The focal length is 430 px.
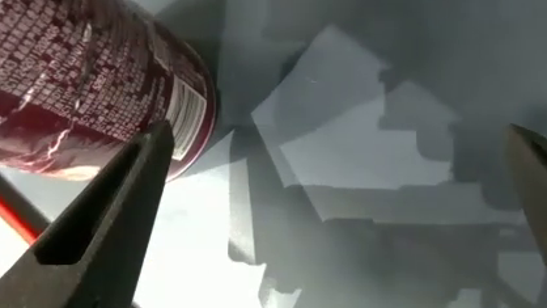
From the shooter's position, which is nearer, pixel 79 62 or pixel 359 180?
pixel 79 62

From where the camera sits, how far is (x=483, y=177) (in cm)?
17.2

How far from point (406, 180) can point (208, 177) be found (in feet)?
0.28

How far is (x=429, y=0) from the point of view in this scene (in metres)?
0.19

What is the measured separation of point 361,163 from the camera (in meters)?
0.18

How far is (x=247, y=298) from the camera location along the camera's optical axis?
0.589ft

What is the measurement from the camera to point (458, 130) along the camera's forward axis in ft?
0.58

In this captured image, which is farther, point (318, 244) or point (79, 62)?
point (318, 244)

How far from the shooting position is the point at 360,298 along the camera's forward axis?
17.2 cm

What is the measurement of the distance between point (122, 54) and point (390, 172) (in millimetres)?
112

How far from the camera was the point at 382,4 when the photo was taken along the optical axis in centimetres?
19.1

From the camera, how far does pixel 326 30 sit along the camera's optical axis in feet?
0.63

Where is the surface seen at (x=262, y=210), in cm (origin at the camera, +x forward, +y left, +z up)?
(18.4, 0.5, -2.4)

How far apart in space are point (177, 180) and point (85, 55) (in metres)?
0.09

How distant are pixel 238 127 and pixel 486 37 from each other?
0.12 meters

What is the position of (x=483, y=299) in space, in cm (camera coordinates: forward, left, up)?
(16.4, -8.3, -5.8)
